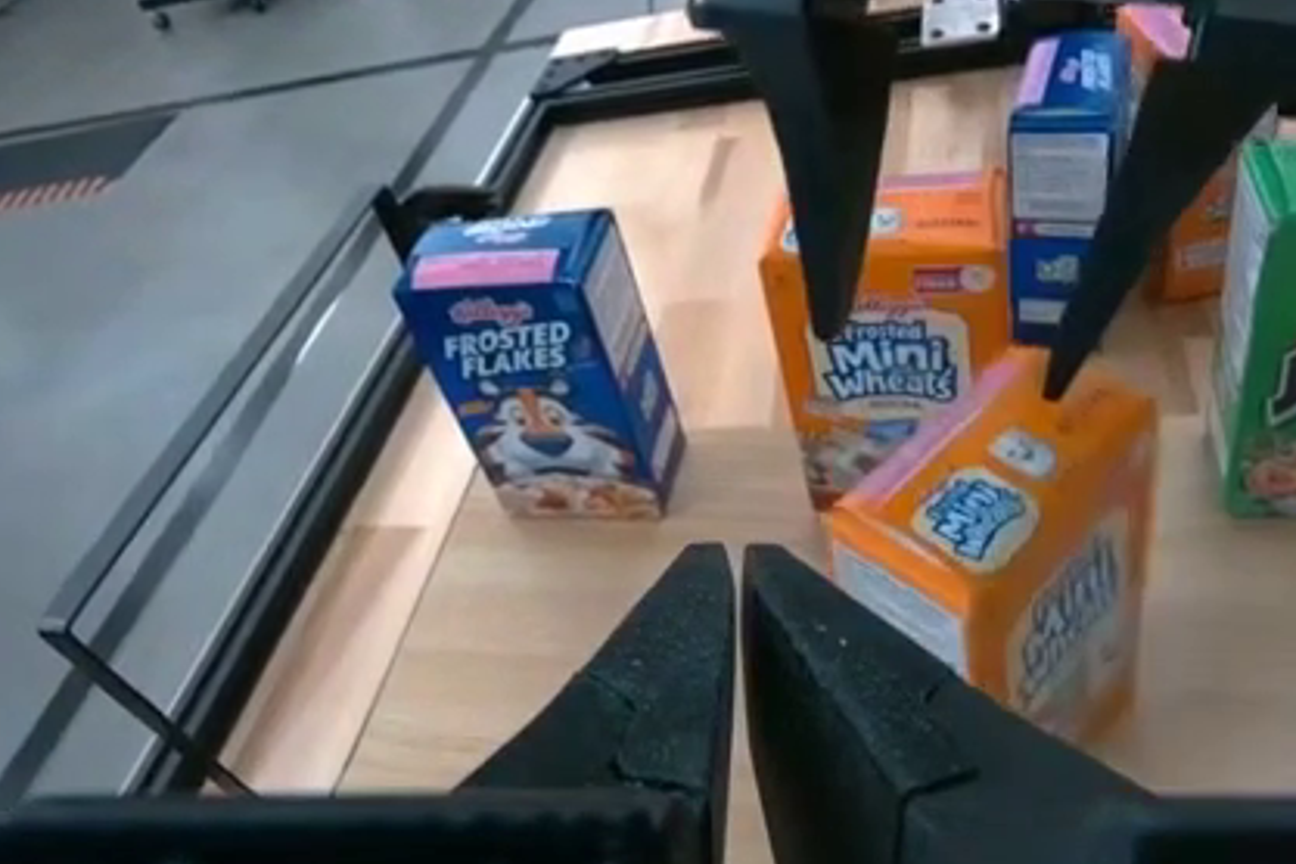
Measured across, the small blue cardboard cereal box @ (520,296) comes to 79 mm.
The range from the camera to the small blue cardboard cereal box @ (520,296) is 334 mm.
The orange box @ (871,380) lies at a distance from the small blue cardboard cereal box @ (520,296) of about 118 mm.
